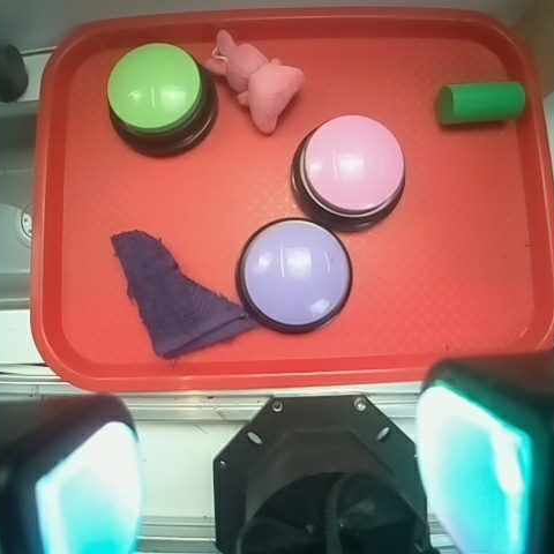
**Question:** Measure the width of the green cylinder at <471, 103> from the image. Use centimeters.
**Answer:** 3.1 centimeters

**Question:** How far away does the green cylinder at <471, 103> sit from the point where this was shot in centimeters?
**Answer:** 31.0 centimeters

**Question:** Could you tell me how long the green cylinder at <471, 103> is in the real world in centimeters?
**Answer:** 7.5 centimeters

